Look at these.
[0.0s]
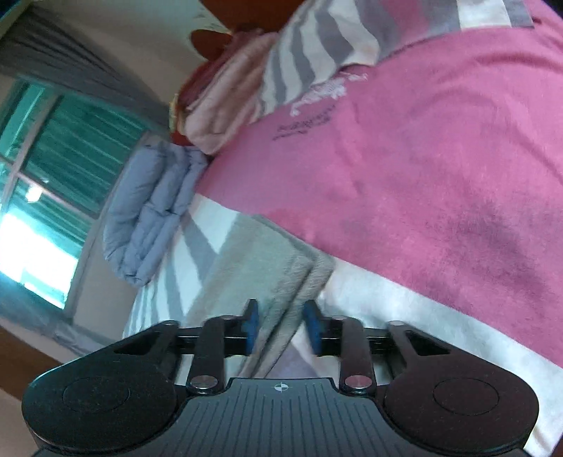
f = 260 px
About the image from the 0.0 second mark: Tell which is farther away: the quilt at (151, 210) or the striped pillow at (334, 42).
the quilt
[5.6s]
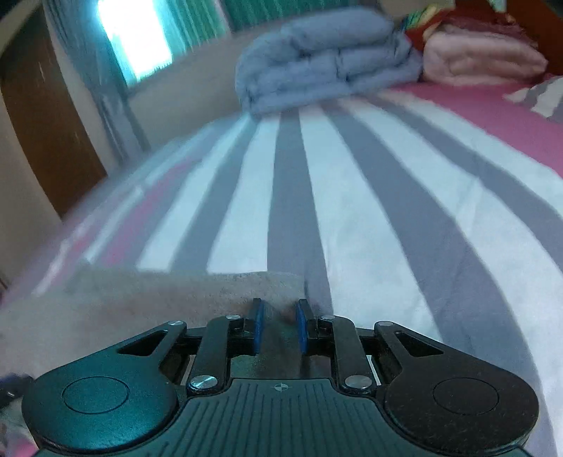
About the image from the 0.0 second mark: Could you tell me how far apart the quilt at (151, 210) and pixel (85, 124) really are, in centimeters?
134cm
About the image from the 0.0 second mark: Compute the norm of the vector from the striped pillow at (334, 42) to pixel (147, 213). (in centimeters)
76cm
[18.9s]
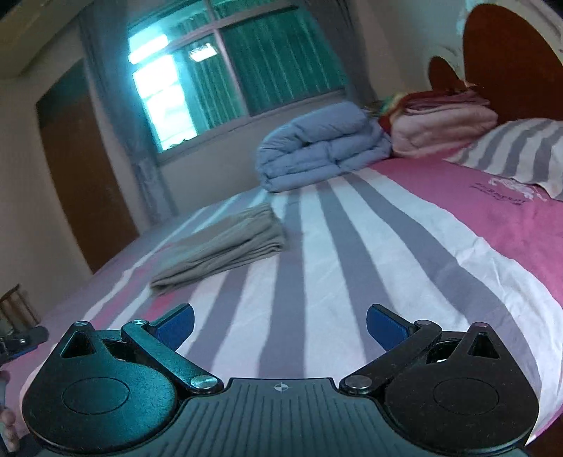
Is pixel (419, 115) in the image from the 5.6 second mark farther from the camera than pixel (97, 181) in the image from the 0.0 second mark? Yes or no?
no
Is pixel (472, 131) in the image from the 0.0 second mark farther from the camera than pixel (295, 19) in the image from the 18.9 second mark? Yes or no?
no
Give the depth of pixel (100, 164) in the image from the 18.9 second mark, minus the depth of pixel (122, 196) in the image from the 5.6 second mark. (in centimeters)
123cm
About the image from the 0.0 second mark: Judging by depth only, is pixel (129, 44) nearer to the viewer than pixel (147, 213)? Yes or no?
no
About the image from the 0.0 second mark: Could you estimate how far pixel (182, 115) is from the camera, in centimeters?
74cm
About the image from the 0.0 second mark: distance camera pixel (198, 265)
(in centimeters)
41cm
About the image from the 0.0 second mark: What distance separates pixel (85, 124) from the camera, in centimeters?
135cm
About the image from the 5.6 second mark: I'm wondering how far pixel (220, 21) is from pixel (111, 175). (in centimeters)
114cm
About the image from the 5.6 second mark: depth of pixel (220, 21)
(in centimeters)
114cm
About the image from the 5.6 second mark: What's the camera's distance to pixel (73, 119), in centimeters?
131cm
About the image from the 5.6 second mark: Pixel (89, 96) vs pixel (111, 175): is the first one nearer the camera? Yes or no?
no
